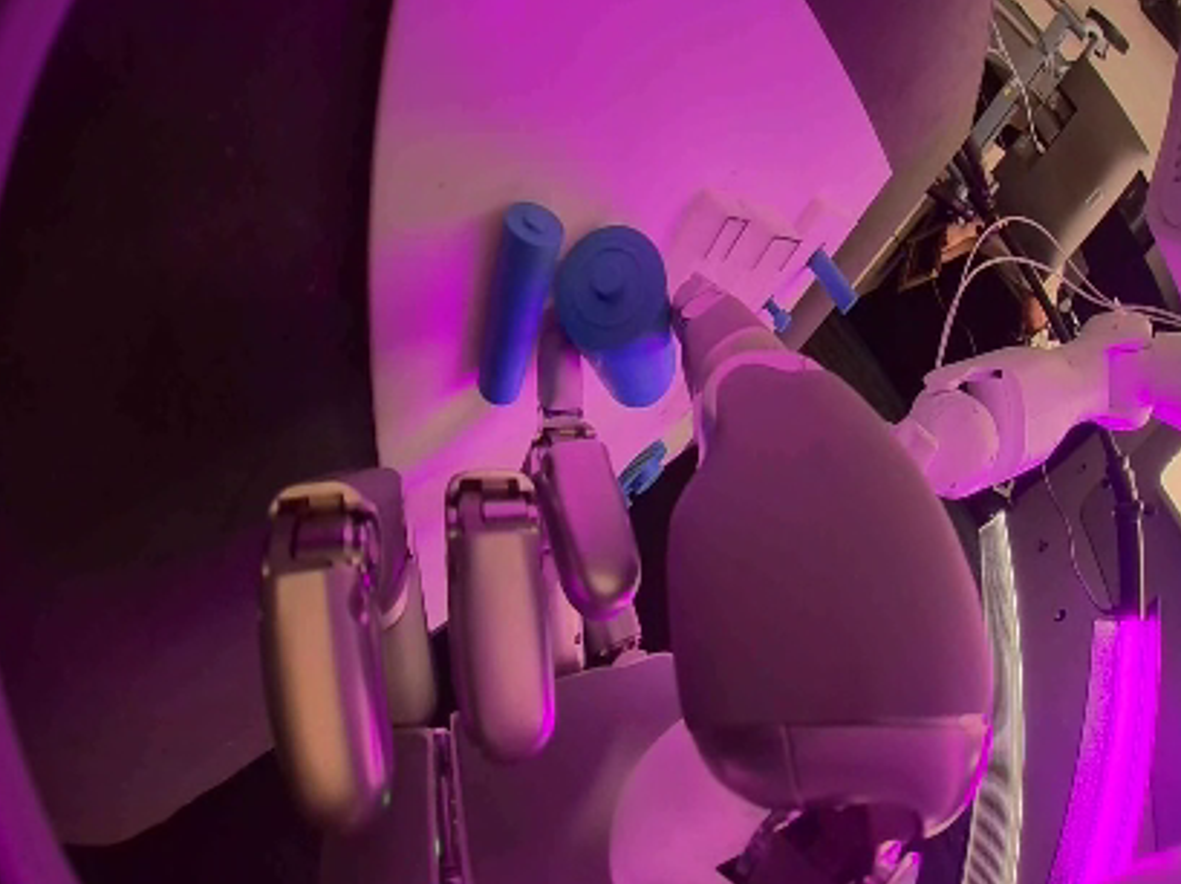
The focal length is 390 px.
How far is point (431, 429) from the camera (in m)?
0.118
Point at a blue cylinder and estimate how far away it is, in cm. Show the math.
Location: (521, 301)
Edge pixels: (498, 405), (537, 207)
Apparent size = √((537 - 498)² + (405 - 207)²) = 202 px
True size ≈ 5.0 cm
Distance from the camera = focal length × true size / apparent size = 390 × 5.0 / 202 = 9.7 cm
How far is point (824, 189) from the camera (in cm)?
20.7
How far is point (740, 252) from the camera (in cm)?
15.5
